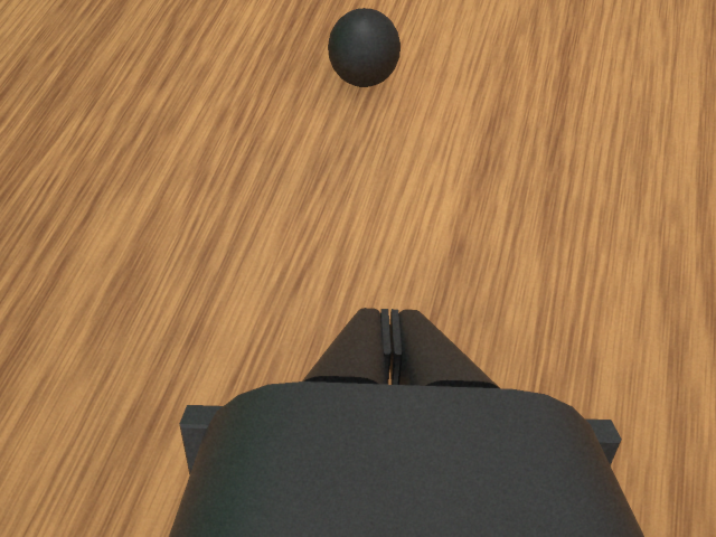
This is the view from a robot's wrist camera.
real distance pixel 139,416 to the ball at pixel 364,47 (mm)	206
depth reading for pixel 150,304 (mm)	243
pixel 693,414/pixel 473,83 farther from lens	pixel 473,83
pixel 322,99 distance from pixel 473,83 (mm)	88
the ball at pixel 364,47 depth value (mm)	265
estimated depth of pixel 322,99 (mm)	295
